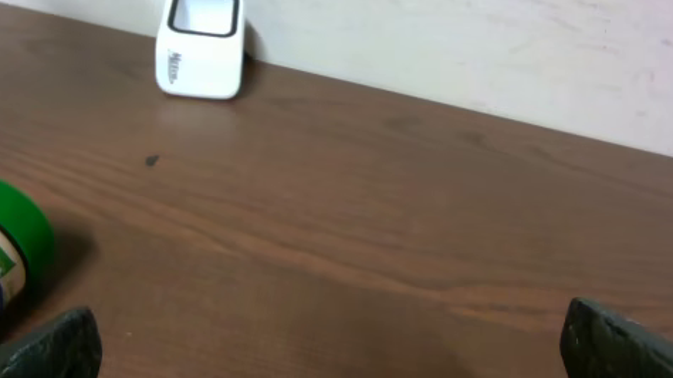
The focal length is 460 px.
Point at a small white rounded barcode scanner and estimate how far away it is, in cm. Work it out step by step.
Pixel: (202, 24)
Opposite edges: (156, 38), (243, 45)
Apparent size = √((243 - 156)² + (45 - 38)²) = 87 px
Actual size ≈ 8.6 cm
Depth = focal length · actual size / apparent size = 460 · 8.6 / 87 = 45.5 cm
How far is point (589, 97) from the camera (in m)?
0.542
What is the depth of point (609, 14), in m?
0.493
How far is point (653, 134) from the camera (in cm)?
55.0
